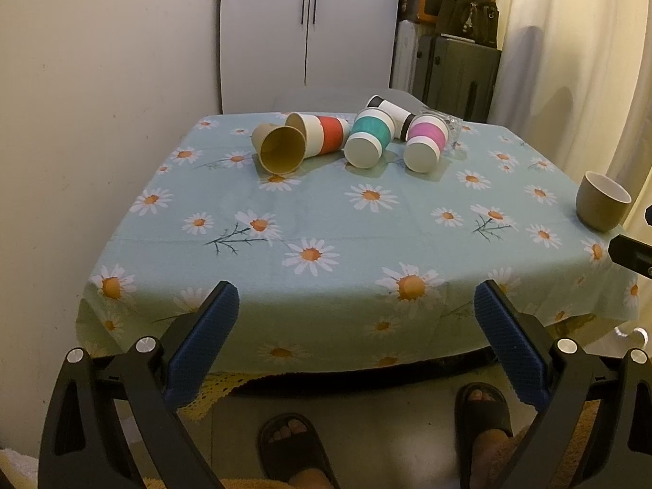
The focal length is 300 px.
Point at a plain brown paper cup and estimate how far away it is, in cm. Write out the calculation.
Position in the image: (281, 146)
Endpoints: (274, 174), (280, 125)
Size in the image = √((280 − 274)² + (174 − 125)²) = 49 px
Real size ≈ 7.0 cm
Depth = focal length × real size / size in the image = 300 × 7.0 / 49 = 42.9 cm
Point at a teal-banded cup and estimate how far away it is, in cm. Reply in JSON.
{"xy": [374, 129], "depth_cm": 43.7}
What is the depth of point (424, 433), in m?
0.452
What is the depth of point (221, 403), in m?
0.461
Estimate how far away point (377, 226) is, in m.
0.336
